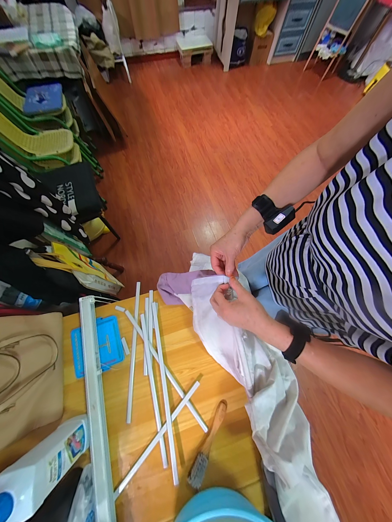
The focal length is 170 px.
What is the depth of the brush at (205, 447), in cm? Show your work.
Edge pixels: (222, 399), (192, 488)
Actual size parallel to the image plane ~ 26.8 cm
Apparent size = sqrt((222 - 192)**2 + (488 - 399)**2) = 94 px
Depth = focal length * actual size / apparent size = 170 * 26.8 / 94 = 48.5 cm
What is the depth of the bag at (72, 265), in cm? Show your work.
Edge pixels: (32, 252), (119, 292)
Actual size parallel to the image plane ~ 43.4 cm
Apparent size = sqrt((119 - 32)**2 + (292 - 252)**2) = 96 px
Depth = focal length * actual size / apparent size = 170 * 43.4 / 96 = 76.9 cm
